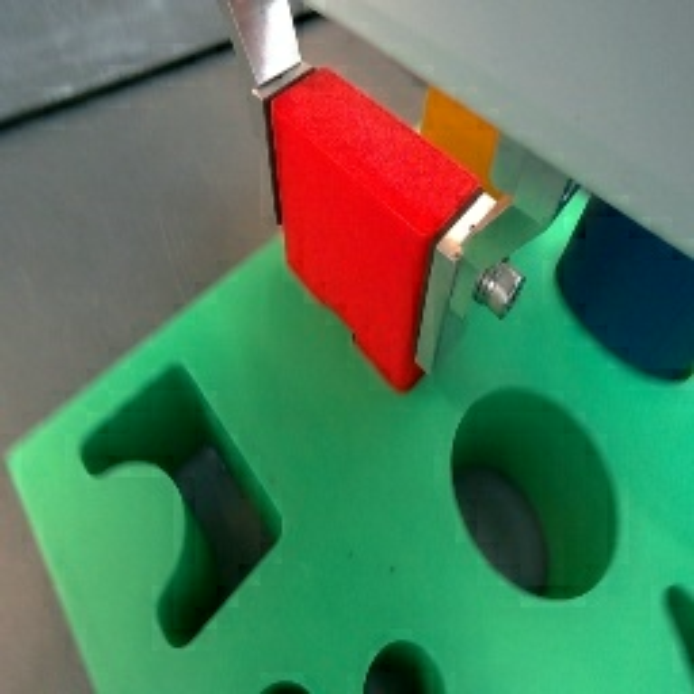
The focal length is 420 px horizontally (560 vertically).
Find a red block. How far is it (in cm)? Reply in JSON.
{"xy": [367, 201], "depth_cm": 11.4}
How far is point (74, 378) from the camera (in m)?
0.202
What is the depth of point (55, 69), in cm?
28.4
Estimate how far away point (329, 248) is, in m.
0.138
